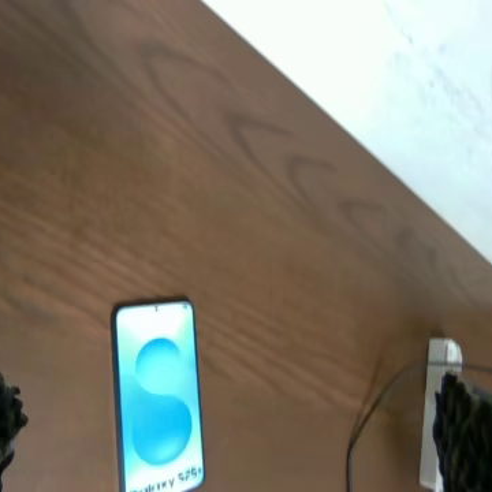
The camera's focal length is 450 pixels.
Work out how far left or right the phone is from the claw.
left: 6.1 cm

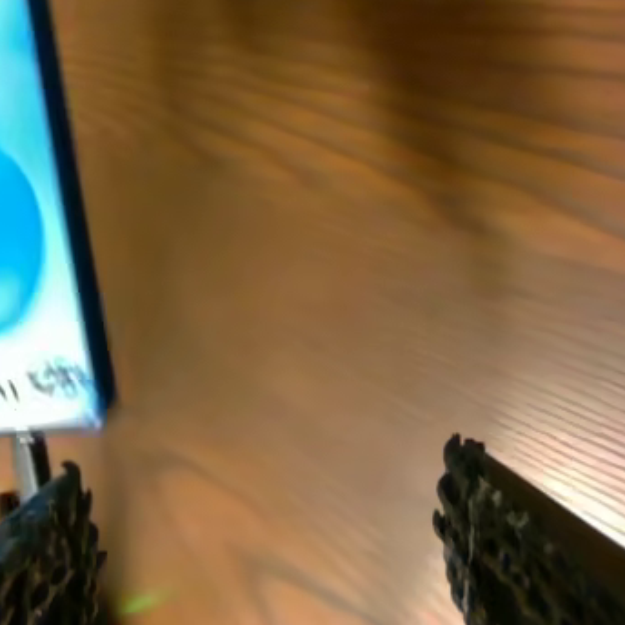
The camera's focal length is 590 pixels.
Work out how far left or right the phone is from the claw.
left: 6.4 cm

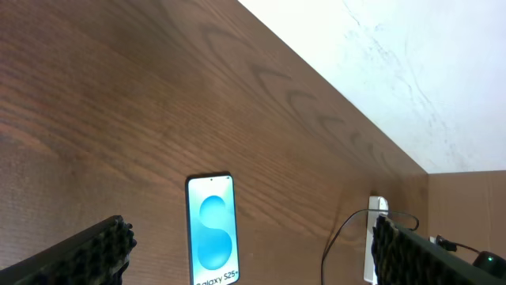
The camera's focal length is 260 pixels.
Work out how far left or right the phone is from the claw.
left: 6.1 cm

